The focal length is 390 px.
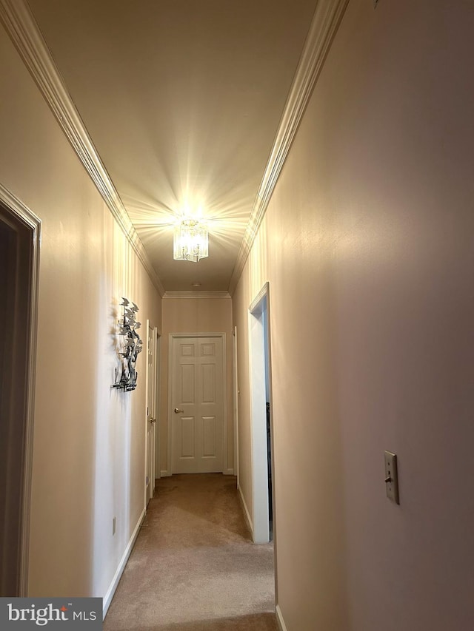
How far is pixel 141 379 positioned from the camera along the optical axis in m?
3.72

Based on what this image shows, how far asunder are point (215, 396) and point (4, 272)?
446 centimetres

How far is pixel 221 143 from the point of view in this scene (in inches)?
80.4

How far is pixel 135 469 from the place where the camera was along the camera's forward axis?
3494 millimetres

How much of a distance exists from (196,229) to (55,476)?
76.1 inches

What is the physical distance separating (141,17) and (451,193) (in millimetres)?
1204

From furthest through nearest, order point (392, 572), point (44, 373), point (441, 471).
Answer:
point (44, 373) → point (392, 572) → point (441, 471)

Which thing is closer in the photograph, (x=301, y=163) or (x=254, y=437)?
(x=301, y=163)

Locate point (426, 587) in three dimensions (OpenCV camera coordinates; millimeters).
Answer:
(373, 535, 770)

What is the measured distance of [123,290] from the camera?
3008mm

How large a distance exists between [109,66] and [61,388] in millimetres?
1326

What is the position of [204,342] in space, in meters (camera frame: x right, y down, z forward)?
(-0.47, 0.40, 5.73)

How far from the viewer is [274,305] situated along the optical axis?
7.66 ft

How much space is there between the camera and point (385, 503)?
0.95 metres

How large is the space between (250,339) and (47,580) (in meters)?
2.31

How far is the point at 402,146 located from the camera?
84cm

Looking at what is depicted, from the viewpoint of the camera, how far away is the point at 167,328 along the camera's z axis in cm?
569

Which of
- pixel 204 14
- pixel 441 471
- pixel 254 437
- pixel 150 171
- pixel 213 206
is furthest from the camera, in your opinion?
pixel 254 437

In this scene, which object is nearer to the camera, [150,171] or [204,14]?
[204,14]

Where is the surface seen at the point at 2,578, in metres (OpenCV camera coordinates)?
(-0.76, 0.85, 1.27)

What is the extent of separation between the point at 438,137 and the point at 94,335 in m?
1.98

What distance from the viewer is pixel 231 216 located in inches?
118

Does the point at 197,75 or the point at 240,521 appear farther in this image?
the point at 240,521
